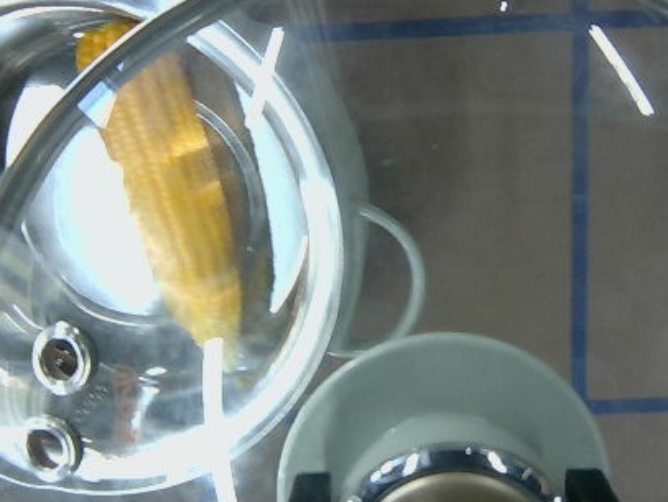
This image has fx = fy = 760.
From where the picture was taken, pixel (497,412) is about 0.160 metres away.
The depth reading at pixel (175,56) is 0.218 metres.
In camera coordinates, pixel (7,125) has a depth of 0.418 metres.
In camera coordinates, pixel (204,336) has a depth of 0.304 metres.
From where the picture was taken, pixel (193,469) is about 0.273 metres away.
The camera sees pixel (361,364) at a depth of 0.168 metres.
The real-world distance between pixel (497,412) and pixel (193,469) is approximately 0.147 metres.
